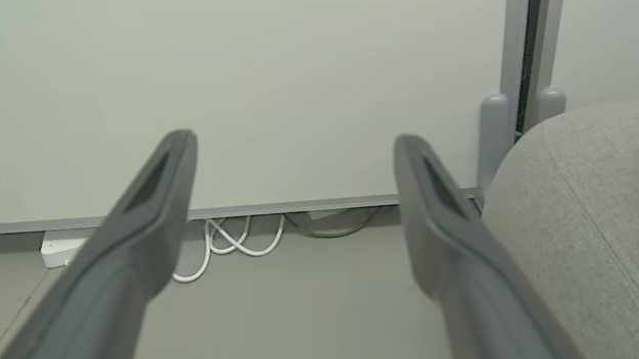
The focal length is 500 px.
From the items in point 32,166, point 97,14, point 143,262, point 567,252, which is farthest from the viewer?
point 32,166

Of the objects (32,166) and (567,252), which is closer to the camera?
(567,252)

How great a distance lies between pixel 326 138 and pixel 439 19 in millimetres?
234

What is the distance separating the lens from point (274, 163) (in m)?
0.773

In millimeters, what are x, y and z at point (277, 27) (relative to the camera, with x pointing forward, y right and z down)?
(651, -57, -205)

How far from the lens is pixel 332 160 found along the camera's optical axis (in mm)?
773

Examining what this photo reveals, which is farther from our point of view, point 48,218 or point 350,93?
point 48,218

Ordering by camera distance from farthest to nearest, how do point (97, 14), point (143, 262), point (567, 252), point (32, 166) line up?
point (32, 166) → point (97, 14) → point (567, 252) → point (143, 262)

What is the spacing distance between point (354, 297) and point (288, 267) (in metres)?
0.121

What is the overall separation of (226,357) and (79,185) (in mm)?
359

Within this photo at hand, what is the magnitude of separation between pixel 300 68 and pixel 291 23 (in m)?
0.066

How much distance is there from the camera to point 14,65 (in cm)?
67.4

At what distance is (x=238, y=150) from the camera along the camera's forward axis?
759 mm

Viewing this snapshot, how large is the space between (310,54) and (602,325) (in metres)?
0.485

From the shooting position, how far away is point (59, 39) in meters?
0.653

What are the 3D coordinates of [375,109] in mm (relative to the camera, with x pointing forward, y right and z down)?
(725, 80, -102)

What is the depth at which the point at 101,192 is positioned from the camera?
0.798 m

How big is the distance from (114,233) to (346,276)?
2.375 feet

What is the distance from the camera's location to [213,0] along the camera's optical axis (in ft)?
2.063

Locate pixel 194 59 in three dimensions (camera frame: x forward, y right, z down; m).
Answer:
(0.674, -0.174, -0.166)

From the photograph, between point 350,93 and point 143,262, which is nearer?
point 143,262

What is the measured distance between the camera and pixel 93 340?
0.067m

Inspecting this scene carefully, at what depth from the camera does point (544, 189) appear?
40.4 cm
